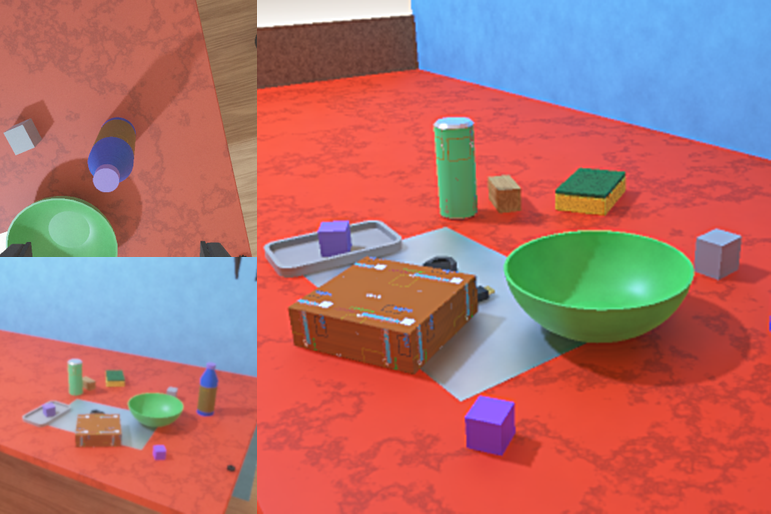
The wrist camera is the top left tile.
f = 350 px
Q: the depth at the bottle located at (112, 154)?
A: It's roughly 433 millimeters from the lens.
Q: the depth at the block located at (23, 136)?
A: It's roughly 546 millimeters from the lens.
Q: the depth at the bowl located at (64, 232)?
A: It's roughly 630 millimeters from the lens.
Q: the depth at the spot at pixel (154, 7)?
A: It's roughly 524 millimeters from the lens.
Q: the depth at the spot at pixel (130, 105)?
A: It's roughly 566 millimeters from the lens.
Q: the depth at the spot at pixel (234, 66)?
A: It's roughly 1208 millimeters from the lens.
